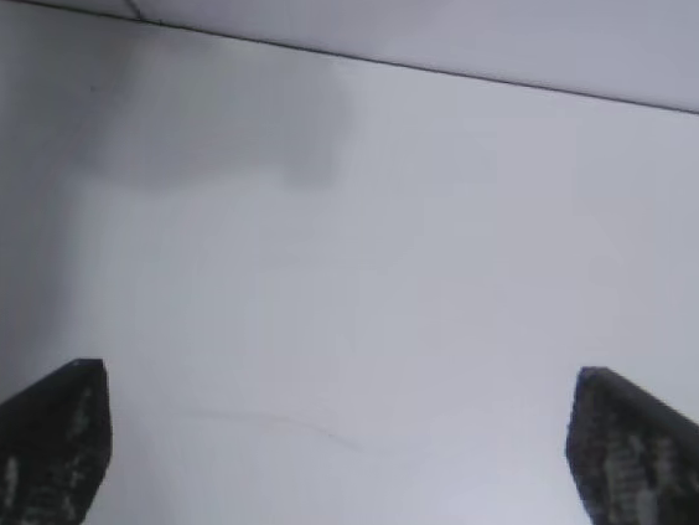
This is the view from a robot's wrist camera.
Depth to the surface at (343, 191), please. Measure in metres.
0.299 meters.

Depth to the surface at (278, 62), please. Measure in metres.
0.303 meters.

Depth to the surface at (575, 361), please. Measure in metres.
0.295 meters.

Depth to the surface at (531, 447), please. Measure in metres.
0.293 meters.

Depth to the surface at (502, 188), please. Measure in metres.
0.300 meters.

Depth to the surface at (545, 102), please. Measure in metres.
0.303 meters.

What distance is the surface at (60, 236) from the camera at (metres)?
0.297 meters.

